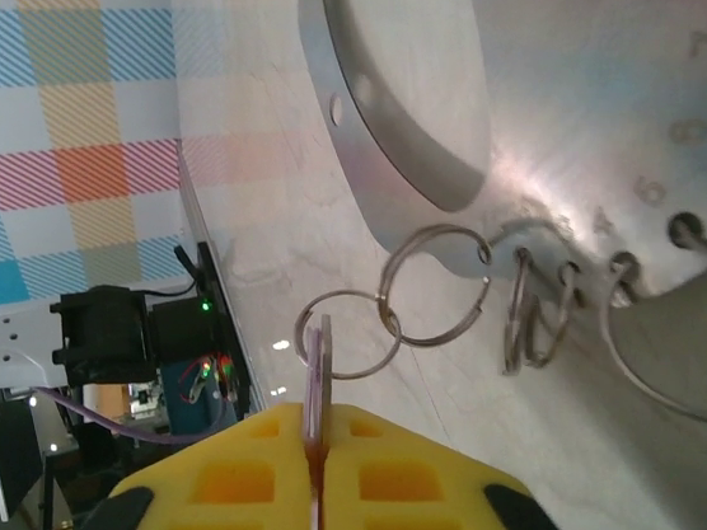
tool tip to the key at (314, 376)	0.7 in
